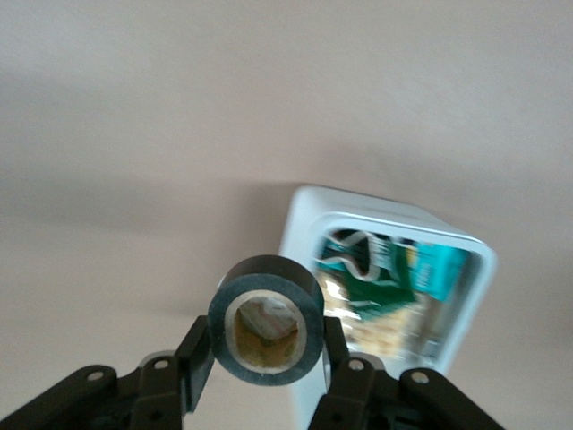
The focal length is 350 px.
Can you tell whether the black tape roll is broader than 80 millimetres?
1: Yes
2: No
2
Tell me the distance from the viewpoint to the black tape roll.
1: 53 millimetres
2: 89 millimetres
3: 149 millimetres
3
